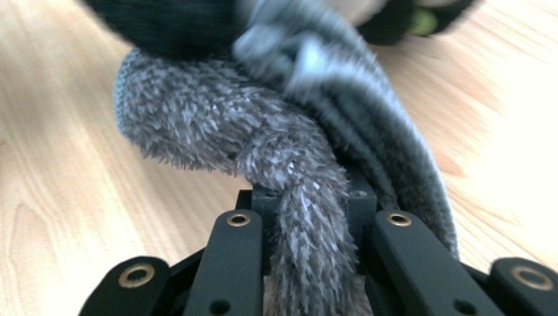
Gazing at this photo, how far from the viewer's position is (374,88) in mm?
83

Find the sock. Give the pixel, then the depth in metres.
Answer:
[217,124], 0.087 metres

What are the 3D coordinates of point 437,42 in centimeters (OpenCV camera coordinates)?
(11.9, -8.6, 21.0)

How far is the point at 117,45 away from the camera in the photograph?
23.9cm

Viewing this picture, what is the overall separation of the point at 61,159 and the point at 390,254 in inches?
8.45

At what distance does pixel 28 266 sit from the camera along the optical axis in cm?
16.0

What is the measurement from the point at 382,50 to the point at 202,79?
0.17 meters

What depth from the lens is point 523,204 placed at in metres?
0.15

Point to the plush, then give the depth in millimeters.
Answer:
(171,23), 95 millimeters

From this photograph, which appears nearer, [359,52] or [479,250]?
[359,52]

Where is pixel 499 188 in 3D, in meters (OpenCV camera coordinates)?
(0.124, 0.017, 0.158)

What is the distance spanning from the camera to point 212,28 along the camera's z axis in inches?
3.89

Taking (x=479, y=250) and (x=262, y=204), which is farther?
(x=479, y=250)

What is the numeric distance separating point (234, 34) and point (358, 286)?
8.0 centimetres

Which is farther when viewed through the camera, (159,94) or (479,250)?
(479,250)

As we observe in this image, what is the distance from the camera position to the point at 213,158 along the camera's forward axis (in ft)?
0.32

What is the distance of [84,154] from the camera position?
19.2 cm

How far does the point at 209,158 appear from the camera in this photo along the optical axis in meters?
0.10

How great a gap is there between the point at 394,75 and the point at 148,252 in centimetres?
19.4
